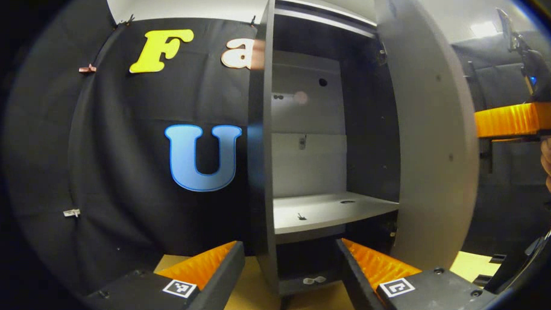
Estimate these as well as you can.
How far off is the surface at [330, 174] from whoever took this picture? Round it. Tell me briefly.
It's about 68 centimeters away.

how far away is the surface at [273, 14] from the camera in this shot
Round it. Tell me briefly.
35 centimeters from the camera.

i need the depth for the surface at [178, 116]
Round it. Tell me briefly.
Depth: 71 centimeters.

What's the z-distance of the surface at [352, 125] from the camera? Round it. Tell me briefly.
It's roughly 66 centimeters from the lens.

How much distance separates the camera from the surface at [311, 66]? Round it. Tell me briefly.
Looks like 70 centimeters.

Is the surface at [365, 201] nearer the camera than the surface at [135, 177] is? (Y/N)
Y

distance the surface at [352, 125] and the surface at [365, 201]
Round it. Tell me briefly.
Just about 32 centimeters.

